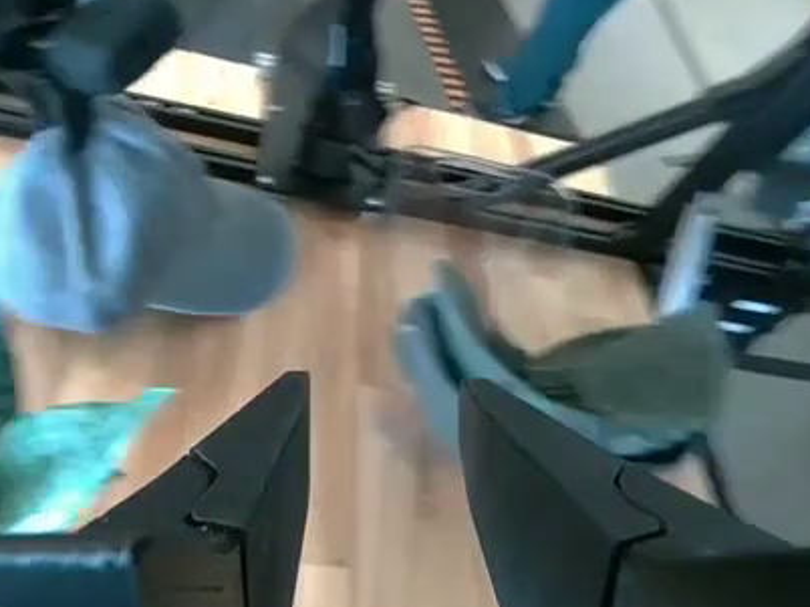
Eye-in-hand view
(1) To put the pale grey cap seen at (117, 230) dead centre, is aiming the camera a bit more to the right the correct fix?
Solution: no
(2) If the pale grey cap seen at (117, 230) were pushed to the right in the image, would it end up nearer the photo's centre?
Solution: yes
